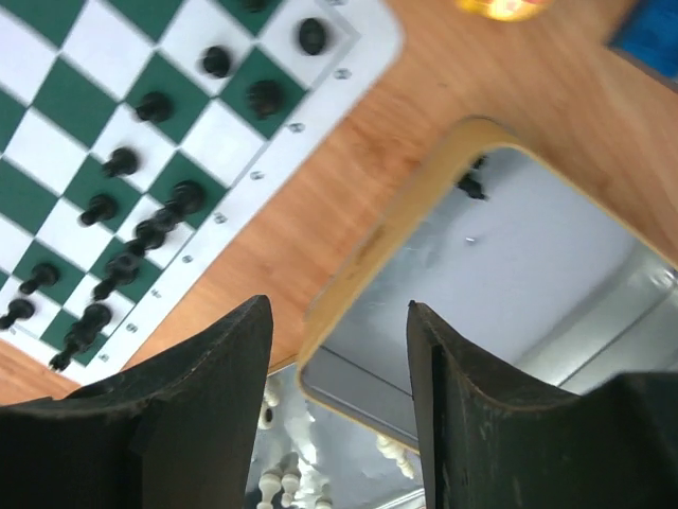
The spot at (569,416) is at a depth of 4.0 centimetres.
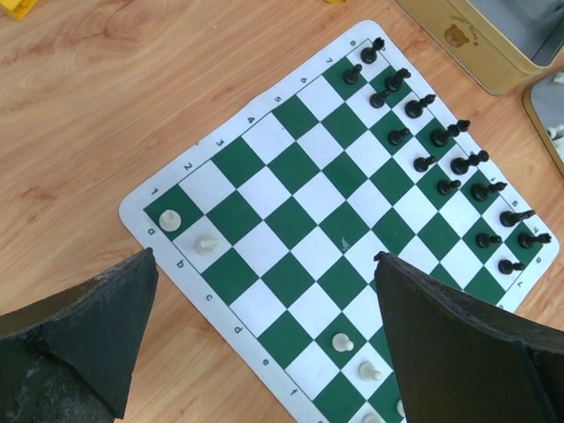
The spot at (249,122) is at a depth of 36.2 centimetres.
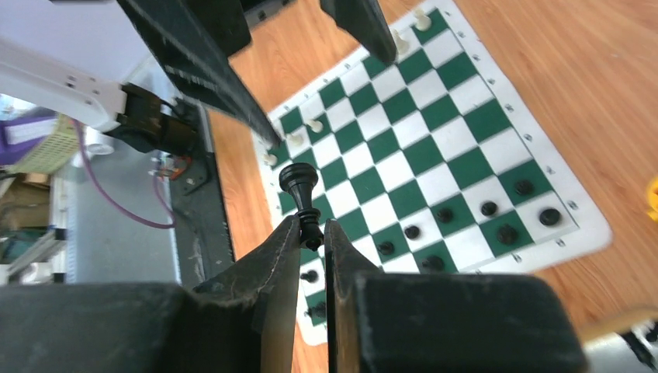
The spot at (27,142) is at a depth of 79.0 centimetres.
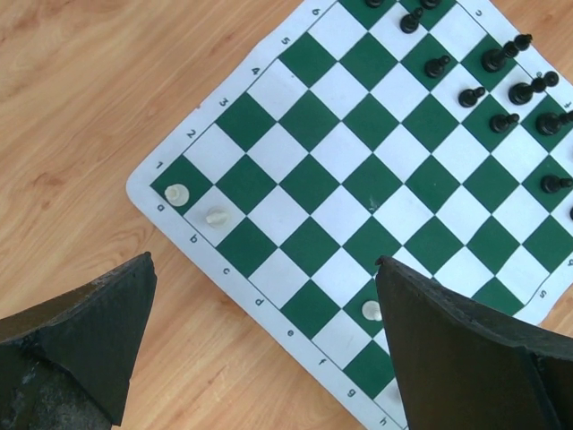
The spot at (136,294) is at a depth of 12.5 centimetres.
